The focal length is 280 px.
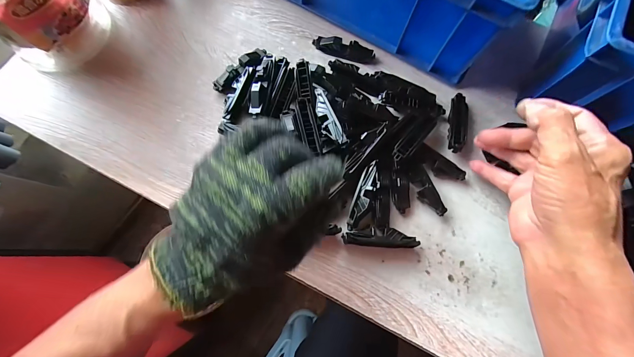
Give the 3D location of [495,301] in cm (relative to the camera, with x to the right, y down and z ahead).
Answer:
(19.0, 13.1, 29.7)

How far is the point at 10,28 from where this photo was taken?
28.5 cm

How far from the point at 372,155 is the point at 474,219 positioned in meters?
0.140

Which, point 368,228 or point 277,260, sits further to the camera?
point 368,228

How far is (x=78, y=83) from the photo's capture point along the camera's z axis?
34.9 centimetres

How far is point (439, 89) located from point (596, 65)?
144mm

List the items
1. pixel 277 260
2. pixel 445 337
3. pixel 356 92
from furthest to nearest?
pixel 356 92 > pixel 445 337 > pixel 277 260

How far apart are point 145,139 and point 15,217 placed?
923mm

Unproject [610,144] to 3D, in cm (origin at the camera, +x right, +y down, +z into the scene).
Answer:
(21.9, -2.6, 20.8)

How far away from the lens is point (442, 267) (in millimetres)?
303

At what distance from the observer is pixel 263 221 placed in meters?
0.180

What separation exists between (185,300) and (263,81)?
0.237 meters

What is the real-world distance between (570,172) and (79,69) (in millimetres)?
515

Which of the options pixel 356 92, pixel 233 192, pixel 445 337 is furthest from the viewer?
pixel 356 92

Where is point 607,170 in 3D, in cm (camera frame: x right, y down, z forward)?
(21.1, -0.6, 20.2)

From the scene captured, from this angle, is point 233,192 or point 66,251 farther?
point 66,251

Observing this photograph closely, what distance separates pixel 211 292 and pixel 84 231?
4.092 feet

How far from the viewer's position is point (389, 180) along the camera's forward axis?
0.310m

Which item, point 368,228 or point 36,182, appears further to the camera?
point 36,182

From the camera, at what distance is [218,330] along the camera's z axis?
0.855 m

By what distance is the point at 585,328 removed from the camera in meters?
0.188

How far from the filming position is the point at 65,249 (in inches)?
41.75

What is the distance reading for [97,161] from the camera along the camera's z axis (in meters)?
0.318
